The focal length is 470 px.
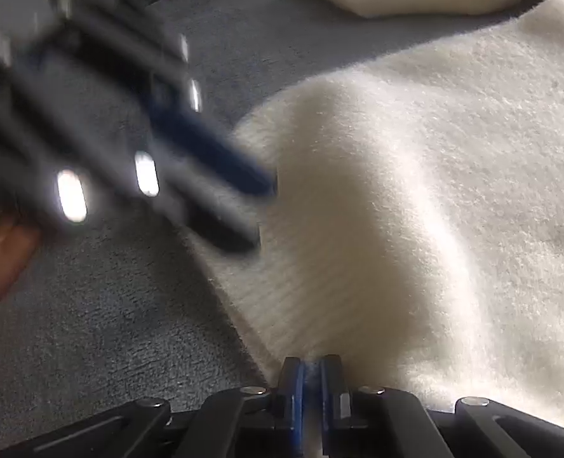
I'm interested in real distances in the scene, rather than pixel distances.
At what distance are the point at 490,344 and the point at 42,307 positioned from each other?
20.0 cm

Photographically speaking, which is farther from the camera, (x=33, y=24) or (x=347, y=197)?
(x=347, y=197)

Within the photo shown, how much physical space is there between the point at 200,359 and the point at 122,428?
4.05 inches

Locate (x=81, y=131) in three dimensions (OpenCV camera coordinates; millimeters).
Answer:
(-56, -27, 123)

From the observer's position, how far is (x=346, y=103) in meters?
0.218

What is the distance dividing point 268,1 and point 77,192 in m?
0.350

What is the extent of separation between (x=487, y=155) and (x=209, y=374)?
164 millimetres

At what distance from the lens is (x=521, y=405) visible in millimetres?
134

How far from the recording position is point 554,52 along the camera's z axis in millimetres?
269

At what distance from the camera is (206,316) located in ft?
0.637

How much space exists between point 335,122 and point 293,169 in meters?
0.029

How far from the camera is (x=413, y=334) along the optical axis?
14.4 centimetres

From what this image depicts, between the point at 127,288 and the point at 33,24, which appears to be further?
the point at 127,288

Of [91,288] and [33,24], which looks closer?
[33,24]

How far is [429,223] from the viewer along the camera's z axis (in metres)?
0.177

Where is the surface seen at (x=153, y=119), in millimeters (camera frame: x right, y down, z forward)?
(-45, -38, 160)

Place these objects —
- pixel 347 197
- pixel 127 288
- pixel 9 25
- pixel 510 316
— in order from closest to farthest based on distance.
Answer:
1. pixel 9 25
2. pixel 510 316
3. pixel 347 197
4. pixel 127 288

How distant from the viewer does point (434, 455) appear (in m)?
0.069

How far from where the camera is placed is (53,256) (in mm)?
232

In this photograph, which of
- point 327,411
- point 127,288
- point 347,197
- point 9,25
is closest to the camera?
point 327,411

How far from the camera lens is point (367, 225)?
17.2 centimetres

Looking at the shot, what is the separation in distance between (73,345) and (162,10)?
0.356 metres

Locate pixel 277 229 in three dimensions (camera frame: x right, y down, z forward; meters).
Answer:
(-0.002, 0.000, 0.190)
